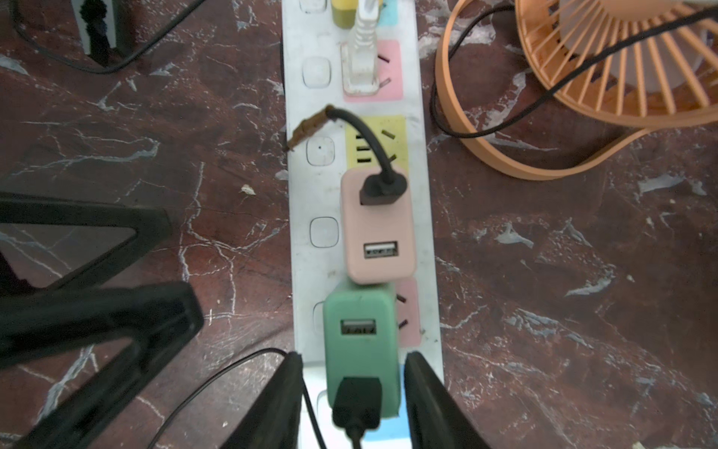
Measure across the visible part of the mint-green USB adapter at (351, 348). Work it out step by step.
True span ≈ 2.5 cm
Edges: (325, 350), (397, 347)
Apparent span = √((397 − 325)² + (350 − 347)²) = 72 px
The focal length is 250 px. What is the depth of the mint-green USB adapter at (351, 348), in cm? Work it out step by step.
Distance = focal length × true span ÷ apparent span = 250 × 2.5 ÷ 72 = 8.7 cm
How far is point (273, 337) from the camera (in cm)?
16.0
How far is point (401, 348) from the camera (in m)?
0.134
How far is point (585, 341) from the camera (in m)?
0.167
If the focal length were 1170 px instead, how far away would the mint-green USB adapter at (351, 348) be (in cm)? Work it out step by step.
Distance = focal length × true span ÷ apparent span = 1170 × 2.5 ÷ 72 = 40.6 cm
